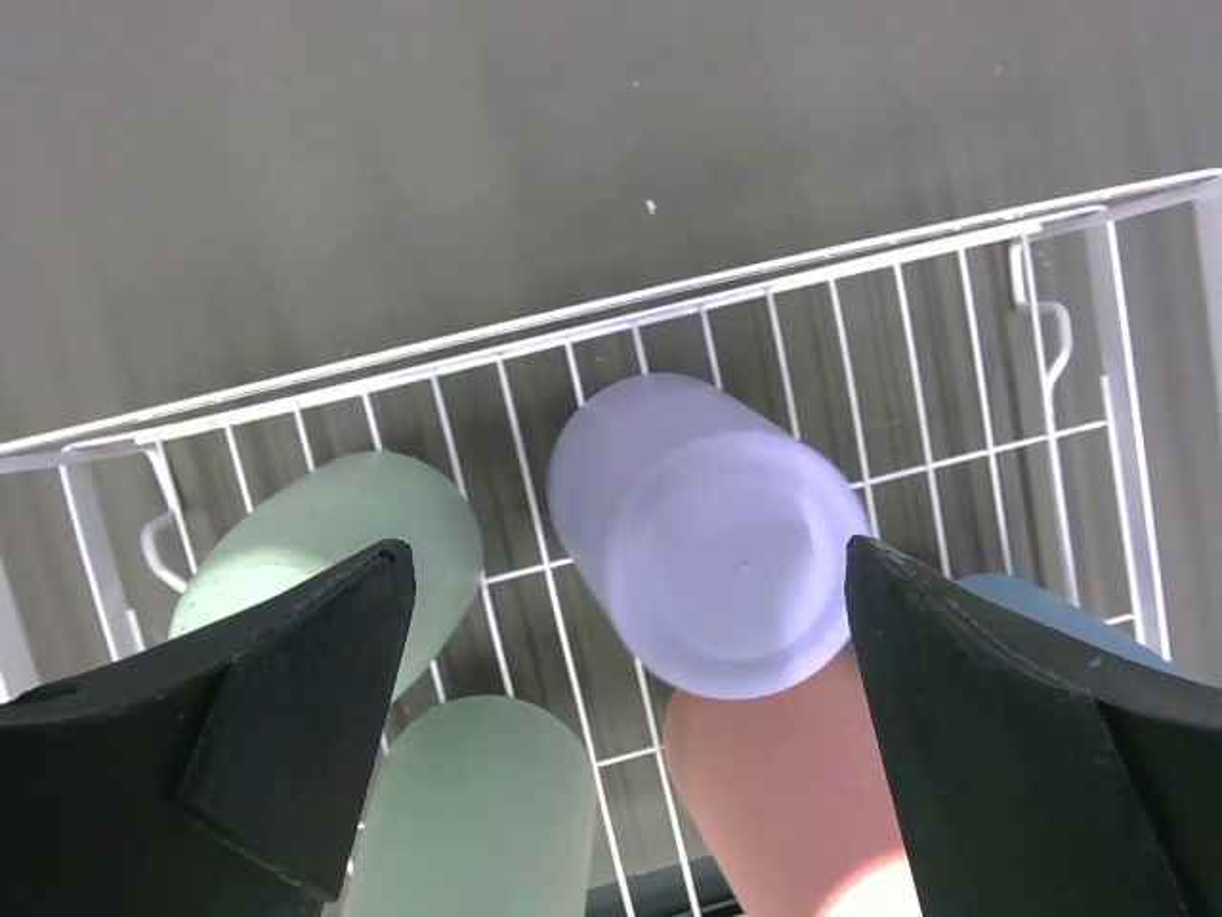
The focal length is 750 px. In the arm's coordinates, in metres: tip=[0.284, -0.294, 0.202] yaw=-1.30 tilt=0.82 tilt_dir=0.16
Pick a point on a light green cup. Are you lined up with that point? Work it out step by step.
Light green cup: at (367, 497)
Where the gripper would land if it went straight down: (619, 546)
Error right in the picture ≈ -0.070 m
Error up in the picture ≈ 0.004 m
Picture right, in the arm's axes = (cos(yaw), sin(yaw)) = (cos(-1.30), sin(-1.30)) = (0.267, -0.964)
Picture up, in the arm's axes = (-sin(yaw), cos(yaw)) = (0.964, 0.267)
Move = error right * picture right + error up * picture up = -0.070 * (0.267, -0.964) + 0.004 * (0.964, 0.267) = (-0.015, 0.069) m
Target = tip + move = (0.284, -0.294) + (-0.015, 0.069) = (0.269, -0.225) m
Length of the move = sqrt((-0.015)^2 + 0.069^2) = 0.071 m
Lined up (within 0.02 m)? 0.071 >= 0.02, so no
